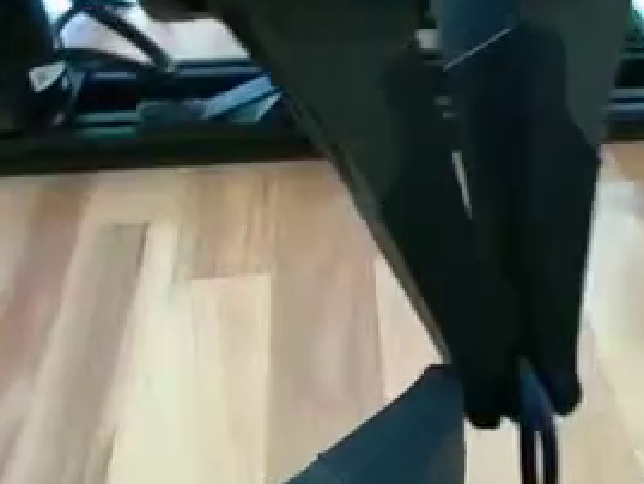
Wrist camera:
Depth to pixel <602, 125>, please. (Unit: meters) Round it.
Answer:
That's 0.10 m.
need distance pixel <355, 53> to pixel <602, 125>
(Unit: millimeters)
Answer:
About 34 mm.
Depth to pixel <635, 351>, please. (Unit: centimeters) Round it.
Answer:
Depth: 30 cm.
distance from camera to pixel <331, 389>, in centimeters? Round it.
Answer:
31 cm.
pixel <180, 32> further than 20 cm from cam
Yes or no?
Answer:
Yes
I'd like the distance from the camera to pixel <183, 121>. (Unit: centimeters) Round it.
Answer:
It's roughly 41 cm from the lens.
